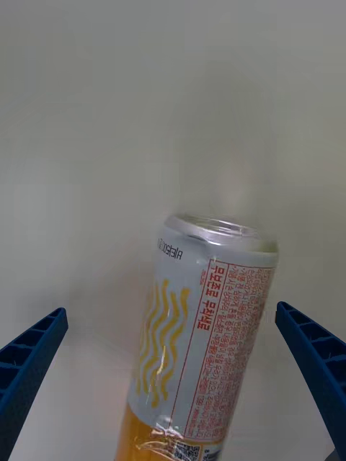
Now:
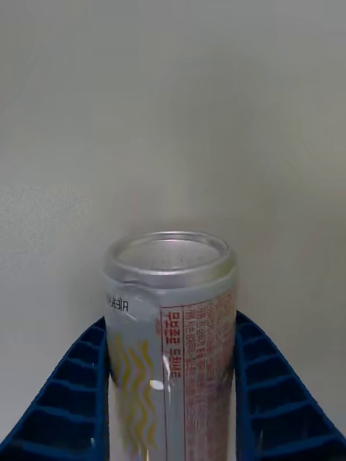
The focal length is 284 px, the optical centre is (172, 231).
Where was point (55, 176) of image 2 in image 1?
[88, 163]
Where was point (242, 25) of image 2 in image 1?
[264, 32]
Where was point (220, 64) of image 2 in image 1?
[242, 67]
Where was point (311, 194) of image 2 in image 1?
[322, 191]
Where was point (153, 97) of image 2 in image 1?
[181, 94]
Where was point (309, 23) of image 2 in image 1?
[324, 33]
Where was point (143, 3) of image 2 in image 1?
[176, 10]
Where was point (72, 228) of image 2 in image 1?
[100, 212]
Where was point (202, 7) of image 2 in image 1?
[229, 15]
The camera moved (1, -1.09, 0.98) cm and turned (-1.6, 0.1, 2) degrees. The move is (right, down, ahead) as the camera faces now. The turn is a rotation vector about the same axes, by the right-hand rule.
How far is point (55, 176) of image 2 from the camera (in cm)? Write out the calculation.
Same point in image 1: (88, 163)
Lens distortion: small
Corrected for the turn = (88, 163) rotated by (1.6, -0.1, -2) degrees = (84, 158)
Parallax in x = 84 − 55 = 29 px
Pixels from centre = 84 − 172 = -88 px
Depth = (focal length × move right − pixels from centre × move ahead) ÷ parallax = (284 × 1 − (-88) × 0.98) ÷ 29 = (284 − (-86.24)) ÷ 29 = 370.24 ÷ 29 = 12.8 cm
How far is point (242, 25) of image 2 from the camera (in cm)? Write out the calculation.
Same point in image 1: (264, 32)
Lens distortion: small
Corrected for the turn = (264, 32) rotated by (1.6, -0.1, -2) degrees = (258, 17)
Parallax in x = 258 − 242 = 16 px
Pixels from centre = 258 − 172 = 86 px
Depth = (focal length × move right − pixels from centre × move ahead) ÷ parallax = (284 × 1 − 86 × 0.98) ÷ 16 = (284 − 84.28) ÷ 16 = 199.72 ÷ 16 = 12.5 cm
